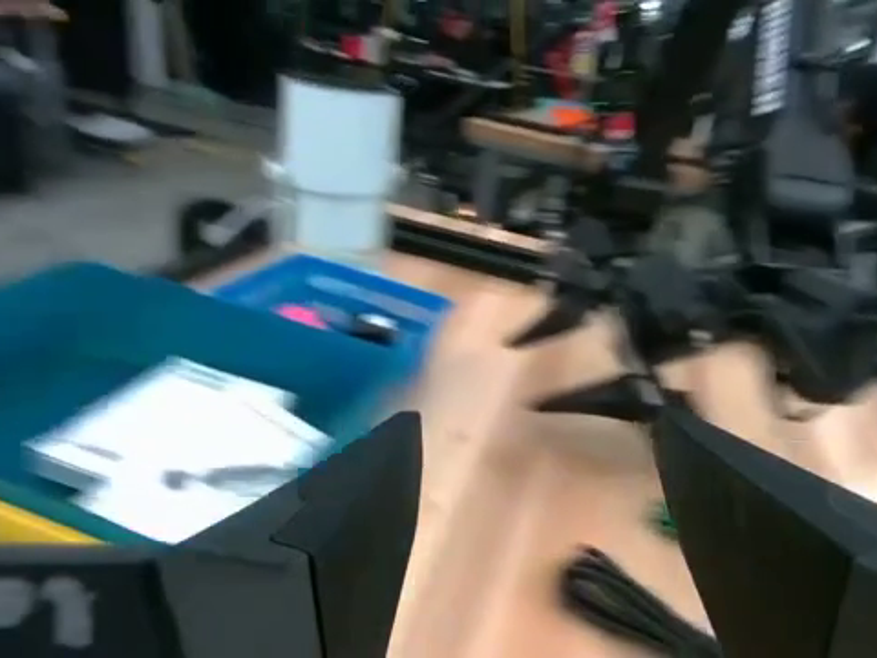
To line the gripper up with the blue basket at [39, 344], it needs to move thirty-two centimetres left.
Only counting the approach direction, the blue basket at [39, 344] is forward of the fingertip plane by twenty-seven centimetres.
